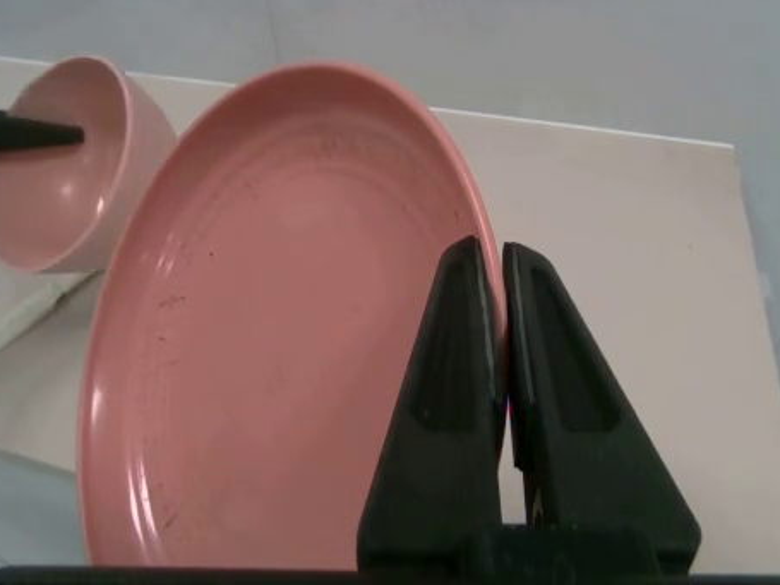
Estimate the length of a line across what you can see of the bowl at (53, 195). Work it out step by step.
Physical span ≈ 14.1 cm
Edges: (14, 265), (122, 74)
Apparent span = √((122 − 14)² + (265 − 74)²) = 219 px
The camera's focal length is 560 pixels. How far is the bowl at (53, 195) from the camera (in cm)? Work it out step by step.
Distance = focal length × physical span ÷ apparent span = 560 × 14.1 ÷ 219 = 36.1 cm
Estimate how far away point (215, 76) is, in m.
0.839
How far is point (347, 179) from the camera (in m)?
0.166
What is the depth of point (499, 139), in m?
0.720
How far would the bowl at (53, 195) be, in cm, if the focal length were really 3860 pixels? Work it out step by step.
Distance = focal length × physical span ÷ apparent span = 3860 × 14.1 ÷ 219 = 248.5 cm
